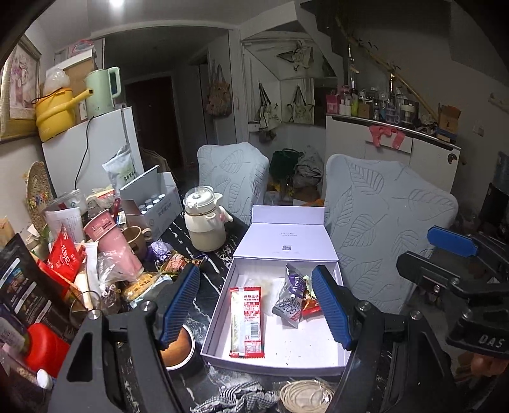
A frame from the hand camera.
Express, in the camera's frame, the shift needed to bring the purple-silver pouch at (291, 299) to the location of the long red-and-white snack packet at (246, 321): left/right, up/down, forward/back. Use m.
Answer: left: 0.080, down: 0.039, back: 0.010
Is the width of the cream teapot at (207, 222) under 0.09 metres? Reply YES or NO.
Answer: NO.
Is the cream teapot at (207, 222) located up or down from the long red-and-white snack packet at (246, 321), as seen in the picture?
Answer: up
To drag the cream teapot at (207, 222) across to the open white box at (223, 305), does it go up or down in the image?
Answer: down
